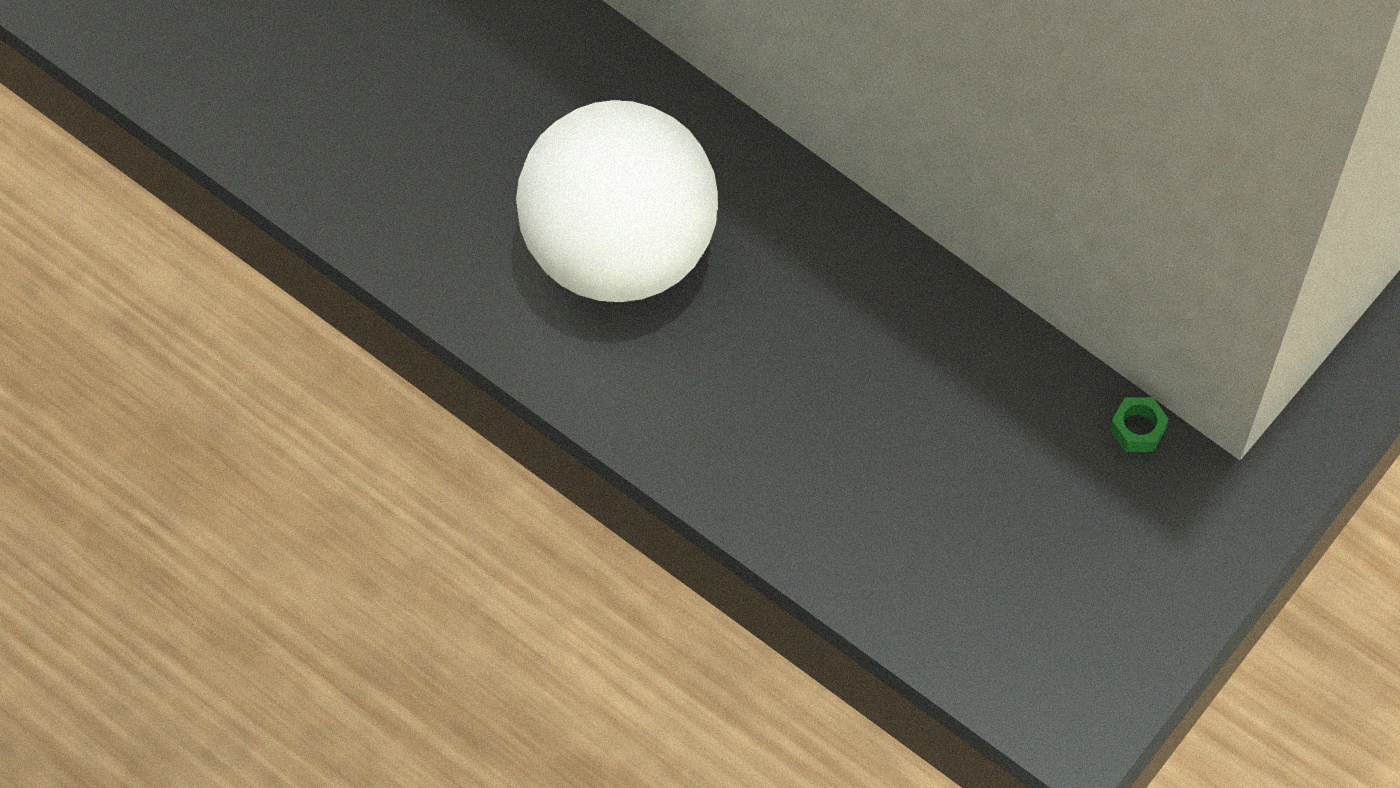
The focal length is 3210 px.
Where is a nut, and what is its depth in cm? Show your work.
Pixel: (1142, 409)
Edge pixels: (1124, 450), (1153, 398)
Size in pixels = sqrt((1153 - 1124)^2 + (450 - 398)^2) = 60 px
Physical size ≈ 1.2 cm
Distance from the camera = focal length * physical size / size in pixels = 3210 * 1.2 / 60 = 64.2 cm
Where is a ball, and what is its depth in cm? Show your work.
Pixel: (617, 201)
Edge pixels: (603, 102), (631, 300)
Size in pixels = sqrt((631 - 603)^2 + (300 - 102)^2) = 200 px
Physical size ≈ 3.9 cm
Distance from the camera = focal length * physical size / size in pixels = 3210 * 3.9 / 200 = 62.6 cm
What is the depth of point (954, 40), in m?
0.582
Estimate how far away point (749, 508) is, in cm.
62.8
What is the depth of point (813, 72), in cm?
63.3
